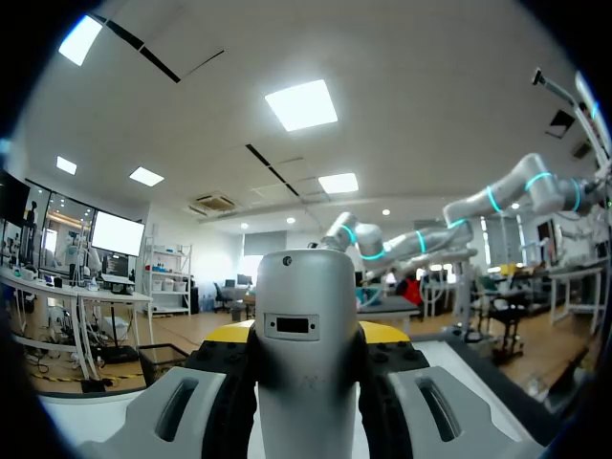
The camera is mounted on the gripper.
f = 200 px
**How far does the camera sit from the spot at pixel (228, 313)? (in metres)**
5.068 metres.

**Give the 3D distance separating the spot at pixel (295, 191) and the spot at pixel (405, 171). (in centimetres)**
204.1 centimetres.

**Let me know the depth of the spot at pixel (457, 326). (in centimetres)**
174.5 centimetres.

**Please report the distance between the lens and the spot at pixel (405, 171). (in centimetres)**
292.1 centimetres.

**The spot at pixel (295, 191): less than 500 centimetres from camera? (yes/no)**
Yes.

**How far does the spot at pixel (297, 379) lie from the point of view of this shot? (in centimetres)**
7.3 centimetres.

